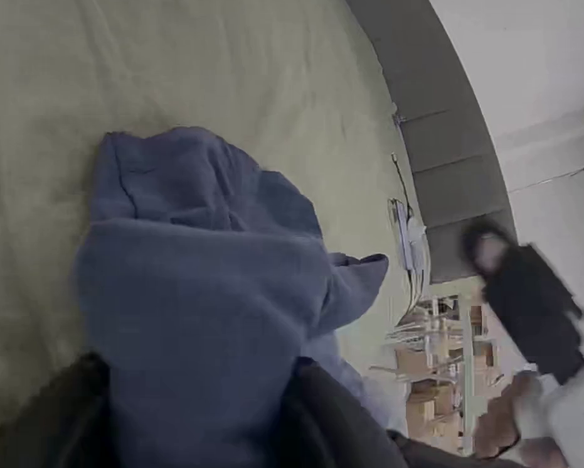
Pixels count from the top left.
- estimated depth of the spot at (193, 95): 7in.
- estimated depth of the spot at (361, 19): 43in.
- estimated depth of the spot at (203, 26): 8in.
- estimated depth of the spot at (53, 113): 4in.
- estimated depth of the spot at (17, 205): 3in.
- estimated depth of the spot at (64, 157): 4in.
